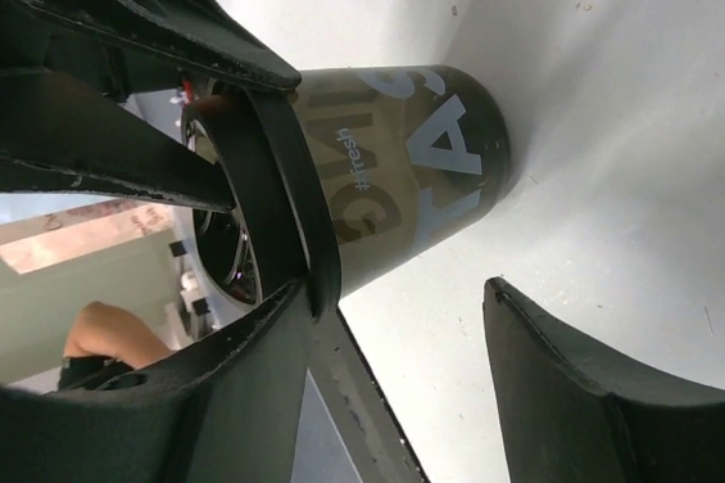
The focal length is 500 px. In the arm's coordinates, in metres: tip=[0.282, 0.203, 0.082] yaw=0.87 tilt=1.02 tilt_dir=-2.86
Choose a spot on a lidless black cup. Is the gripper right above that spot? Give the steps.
Lidless black cup: pixel (407, 141)
Going straight down, the gripper lands at: (553, 229)
Gap right in the picture ~ -0.019 m
Gap up in the picture ~ 0.038 m
Picture right, in the arm's axes = (cos(yaw), sin(yaw)) = (cos(0.87), sin(0.87)) = (0.645, 0.764)
Picture up, in the arm's axes = (-sin(yaw), cos(yaw)) = (-0.764, 0.645)
Move = gap right * picture right + gap up * picture up = -0.019 * (0.645, 0.764) + 0.038 * (-0.764, 0.645) = (-0.041, 0.010) m
Target = tip + move = (0.282, 0.203) + (-0.041, 0.010) = (0.241, 0.213) m
Length of the move = sqrt((-0.041)**2 + 0.010**2) = 0.042 m
Lined up (within 0.02 m)? 0.042 >= 0.02, so no
